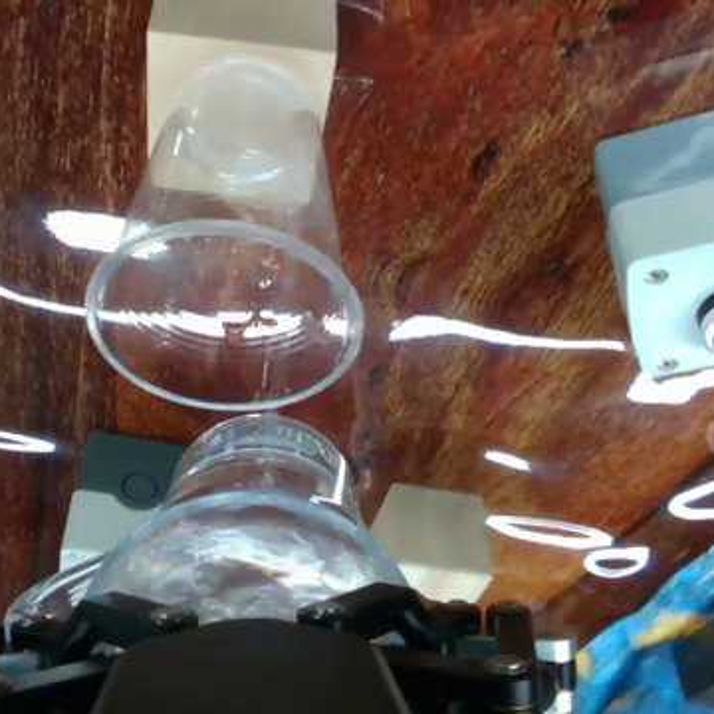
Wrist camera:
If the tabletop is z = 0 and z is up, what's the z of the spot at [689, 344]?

2.9 inches

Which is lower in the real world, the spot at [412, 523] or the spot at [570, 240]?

the spot at [570, 240]

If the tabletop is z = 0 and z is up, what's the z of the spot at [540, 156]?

0.0 inches

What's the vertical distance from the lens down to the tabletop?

12.3 inches

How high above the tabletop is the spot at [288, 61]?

2.4 inches

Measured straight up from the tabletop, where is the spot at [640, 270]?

2.9 inches

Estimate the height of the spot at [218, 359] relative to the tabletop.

5.6 inches

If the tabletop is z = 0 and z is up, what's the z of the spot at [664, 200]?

1.8 inches

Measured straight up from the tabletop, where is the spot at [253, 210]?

5.5 inches

